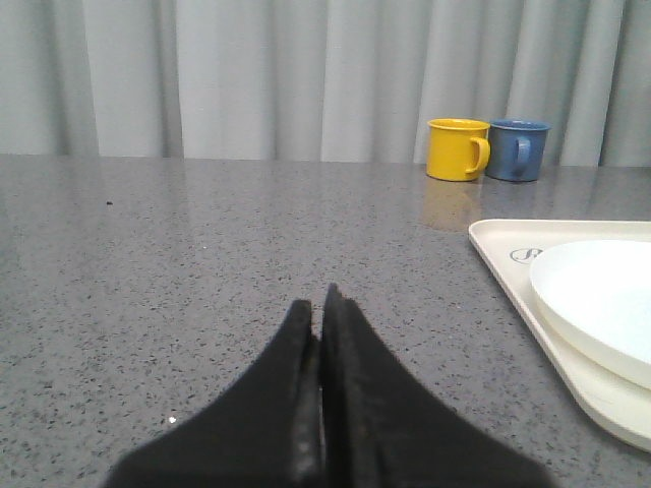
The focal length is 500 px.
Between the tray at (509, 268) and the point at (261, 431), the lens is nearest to the point at (261, 431).
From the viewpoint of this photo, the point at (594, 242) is 15.0 inches away.
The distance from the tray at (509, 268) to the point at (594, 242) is 2.6 inches.
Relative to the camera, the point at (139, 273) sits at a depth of 14.6 inches.
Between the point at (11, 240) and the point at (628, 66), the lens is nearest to the point at (11, 240).
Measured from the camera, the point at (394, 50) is 27.2 inches away.
